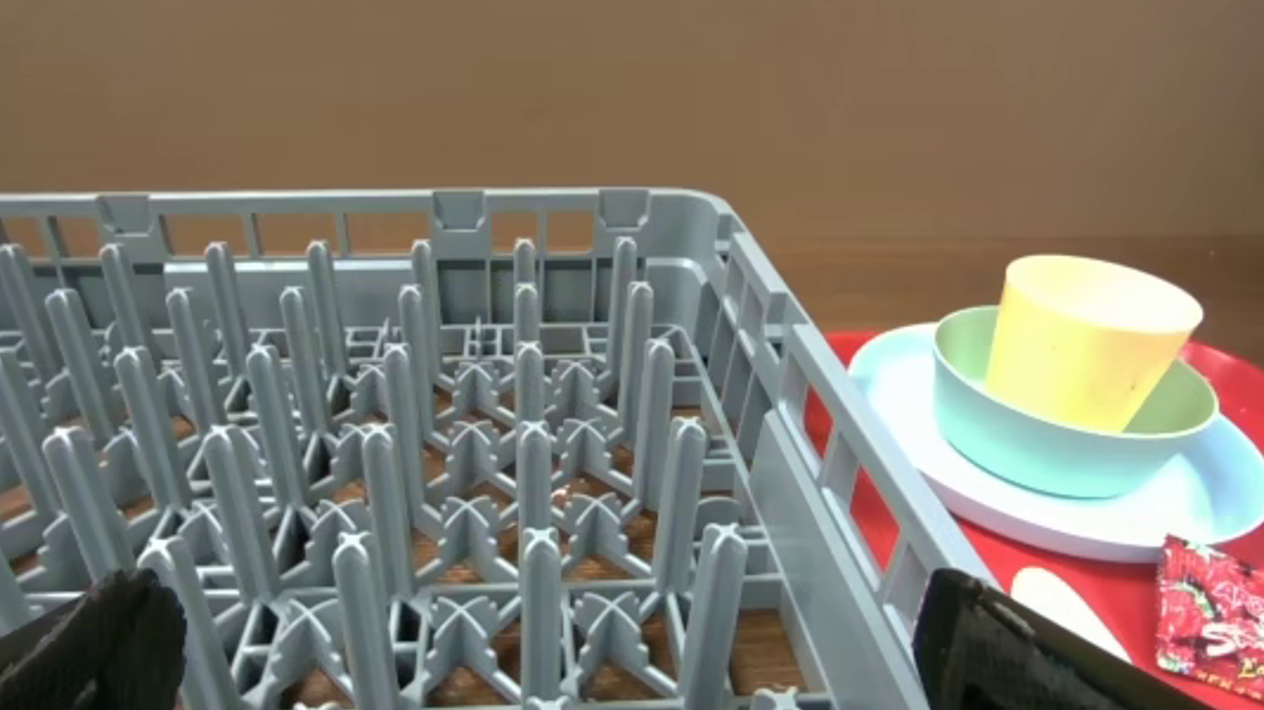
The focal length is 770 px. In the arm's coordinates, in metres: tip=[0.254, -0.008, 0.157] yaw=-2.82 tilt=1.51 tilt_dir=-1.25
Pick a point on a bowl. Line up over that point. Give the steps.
Bowl: pixel (1073, 443)
Spot straight below the gripper: below the picture
Error right in the picture ≈ 0.229 m
Error up in the picture ≈ 0.197 m
Picture right, in the arm's axes = (cos(yaw), sin(yaw)) = (cos(-2.82), sin(-2.82)) = (-0.949, -0.316)
Picture up, in the arm's axes = (-sin(yaw), cos(yaw)) = (0.316, -0.949)
Move = error right × picture right + error up × picture up = 0.229 × (-0.949, -0.316) + 0.197 × (0.316, -0.949) = (-0.155, -0.259) m
Goal = tip + move = (0.254, -0.008) + (-0.155, -0.259) = (0.099, -0.267) m
Length of the move = √((-0.155)² + (-0.259)²) = 0.302 m
Lined up to begin with (within 0.02 m)? 0.302 ≥ 0.02, so no
